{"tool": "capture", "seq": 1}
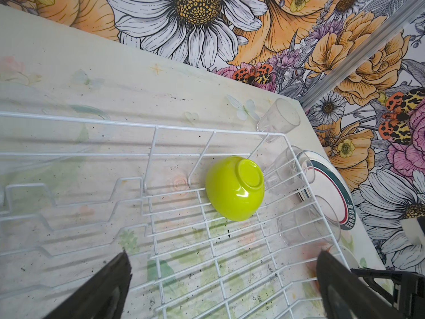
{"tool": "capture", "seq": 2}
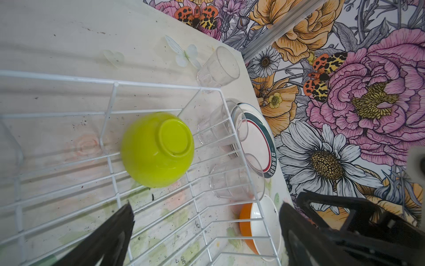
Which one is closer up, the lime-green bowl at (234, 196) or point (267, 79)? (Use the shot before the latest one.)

the lime-green bowl at (234, 196)

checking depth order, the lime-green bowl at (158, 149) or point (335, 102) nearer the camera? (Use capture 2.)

the lime-green bowl at (158, 149)

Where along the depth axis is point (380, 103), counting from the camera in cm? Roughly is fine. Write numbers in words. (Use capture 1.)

fifty-eight centimetres

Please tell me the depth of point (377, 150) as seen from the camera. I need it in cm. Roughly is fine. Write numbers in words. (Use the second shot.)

forty-five centimetres

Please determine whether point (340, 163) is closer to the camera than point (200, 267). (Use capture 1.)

no

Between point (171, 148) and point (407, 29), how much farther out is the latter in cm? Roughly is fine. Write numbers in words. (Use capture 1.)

sixteen centimetres

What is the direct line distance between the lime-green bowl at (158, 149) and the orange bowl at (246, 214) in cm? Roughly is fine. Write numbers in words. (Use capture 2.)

twenty-six centimetres

